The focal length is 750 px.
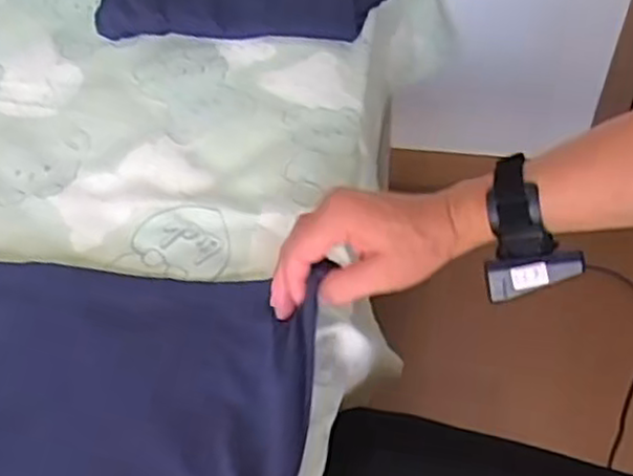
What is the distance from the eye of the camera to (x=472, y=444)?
0.58 m

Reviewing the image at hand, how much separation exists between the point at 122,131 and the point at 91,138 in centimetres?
3.0

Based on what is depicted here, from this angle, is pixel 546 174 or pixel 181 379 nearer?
pixel 546 174

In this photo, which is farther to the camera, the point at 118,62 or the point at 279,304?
the point at 118,62

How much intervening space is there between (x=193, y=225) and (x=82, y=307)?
0.12 m

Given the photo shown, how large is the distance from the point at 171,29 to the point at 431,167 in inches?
29.00

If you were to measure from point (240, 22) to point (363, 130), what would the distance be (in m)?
0.20

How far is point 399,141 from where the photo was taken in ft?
4.70

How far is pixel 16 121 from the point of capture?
0.80 metres

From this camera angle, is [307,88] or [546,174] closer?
[546,174]

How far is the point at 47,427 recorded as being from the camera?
547 millimetres

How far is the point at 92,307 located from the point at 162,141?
0.689ft

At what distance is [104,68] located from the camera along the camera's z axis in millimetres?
845

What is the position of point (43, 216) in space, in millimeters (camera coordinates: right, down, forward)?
(-244, -17, 708)

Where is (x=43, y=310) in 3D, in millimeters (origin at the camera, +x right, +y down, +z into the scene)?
(-214, 60, 614)

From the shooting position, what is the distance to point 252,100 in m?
0.80

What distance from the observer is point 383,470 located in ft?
1.82

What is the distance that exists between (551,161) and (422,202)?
95mm

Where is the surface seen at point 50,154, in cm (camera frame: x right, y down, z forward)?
(-25.4, -7.8, 76.3)

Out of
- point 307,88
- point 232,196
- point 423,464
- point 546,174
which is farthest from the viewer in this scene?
point 307,88

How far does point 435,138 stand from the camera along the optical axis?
1.48 m

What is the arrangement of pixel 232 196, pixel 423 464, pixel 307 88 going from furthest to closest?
pixel 307 88, pixel 232 196, pixel 423 464

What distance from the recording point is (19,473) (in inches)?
20.60
